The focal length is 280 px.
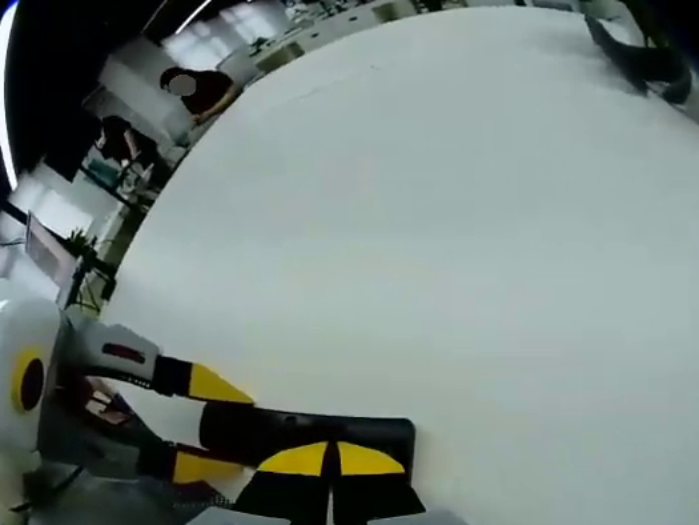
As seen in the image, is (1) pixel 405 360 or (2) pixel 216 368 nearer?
(1) pixel 405 360

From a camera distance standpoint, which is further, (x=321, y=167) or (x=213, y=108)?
(x=213, y=108)

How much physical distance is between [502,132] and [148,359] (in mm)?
304

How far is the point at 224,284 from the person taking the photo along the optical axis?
254 millimetres

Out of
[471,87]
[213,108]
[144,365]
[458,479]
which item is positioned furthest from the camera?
[213,108]

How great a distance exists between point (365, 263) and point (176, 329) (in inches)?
8.89

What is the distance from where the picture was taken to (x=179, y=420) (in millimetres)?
189

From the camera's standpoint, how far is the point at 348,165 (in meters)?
0.258

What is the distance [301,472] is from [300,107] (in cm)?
50.6

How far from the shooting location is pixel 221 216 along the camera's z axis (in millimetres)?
340

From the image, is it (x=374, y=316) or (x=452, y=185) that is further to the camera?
(x=452, y=185)

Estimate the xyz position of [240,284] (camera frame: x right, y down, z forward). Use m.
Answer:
(-0.098, 0.018, 0.240)

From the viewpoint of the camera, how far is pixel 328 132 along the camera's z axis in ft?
1.049

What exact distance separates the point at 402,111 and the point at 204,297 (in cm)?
29.1

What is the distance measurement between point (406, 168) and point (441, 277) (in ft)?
0.350

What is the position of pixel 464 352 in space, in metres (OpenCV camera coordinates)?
(0.058, 0.043, 0.128)

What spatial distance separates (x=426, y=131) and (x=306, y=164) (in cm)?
13.3

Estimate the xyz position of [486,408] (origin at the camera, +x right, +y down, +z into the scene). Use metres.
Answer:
(0.067, 0.065, 0.108)

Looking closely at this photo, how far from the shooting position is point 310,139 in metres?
0.333

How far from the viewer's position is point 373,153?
25.1 cm

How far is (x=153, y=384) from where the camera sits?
11.8 centimetres

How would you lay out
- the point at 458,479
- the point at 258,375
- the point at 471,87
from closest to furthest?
the point at 458,479, the point at 258,375, the point at 471,87

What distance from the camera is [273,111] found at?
507 mm
